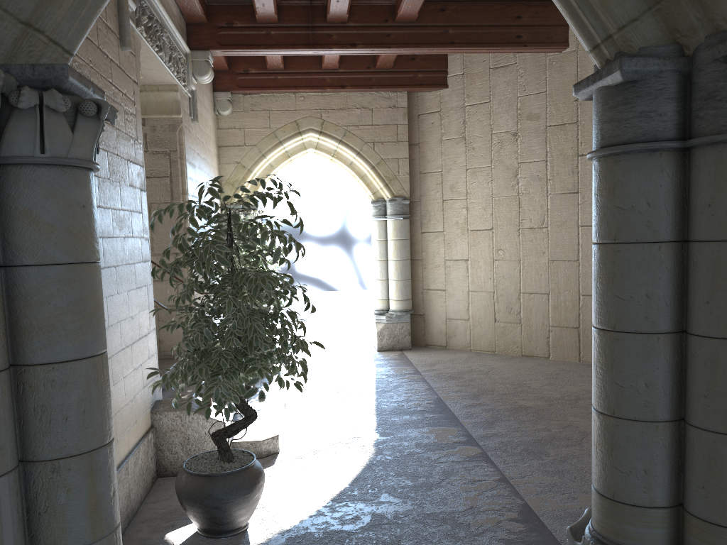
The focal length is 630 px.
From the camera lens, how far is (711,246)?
1.50m

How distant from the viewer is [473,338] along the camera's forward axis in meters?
7.08

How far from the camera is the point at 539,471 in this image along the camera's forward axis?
3486 millimetres

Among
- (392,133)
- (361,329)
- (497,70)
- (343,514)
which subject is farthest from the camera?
(361,329)

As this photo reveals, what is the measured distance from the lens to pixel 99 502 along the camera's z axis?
5.17ft

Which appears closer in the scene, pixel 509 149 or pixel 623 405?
pixel 623 405

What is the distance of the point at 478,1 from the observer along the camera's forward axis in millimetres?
5446

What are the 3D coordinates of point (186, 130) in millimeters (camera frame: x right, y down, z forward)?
(-1426, -1382, 5063)

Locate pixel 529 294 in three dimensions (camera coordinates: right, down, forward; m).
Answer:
(1.75, -0.07, 6.60)

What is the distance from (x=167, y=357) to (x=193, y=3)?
9.07ft

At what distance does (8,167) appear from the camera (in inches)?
55.9

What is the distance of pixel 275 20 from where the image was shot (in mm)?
5261

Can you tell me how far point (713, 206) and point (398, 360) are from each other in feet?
17.6

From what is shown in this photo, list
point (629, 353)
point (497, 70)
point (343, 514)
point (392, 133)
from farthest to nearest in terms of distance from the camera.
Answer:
point (392, 133) → point (497, 70) → point (343, 514) → point (629, 353)

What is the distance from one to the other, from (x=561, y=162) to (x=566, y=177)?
168mm

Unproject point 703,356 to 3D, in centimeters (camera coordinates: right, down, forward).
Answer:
(83, 13, 154)

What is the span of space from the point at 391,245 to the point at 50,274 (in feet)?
19.3

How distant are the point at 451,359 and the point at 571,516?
12.4 feet

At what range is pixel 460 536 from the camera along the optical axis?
2.77m

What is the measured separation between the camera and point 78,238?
4.95ft

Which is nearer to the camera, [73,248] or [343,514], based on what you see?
[73,248]

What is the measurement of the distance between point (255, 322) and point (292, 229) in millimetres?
6443

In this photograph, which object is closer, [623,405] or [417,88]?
[623,405]
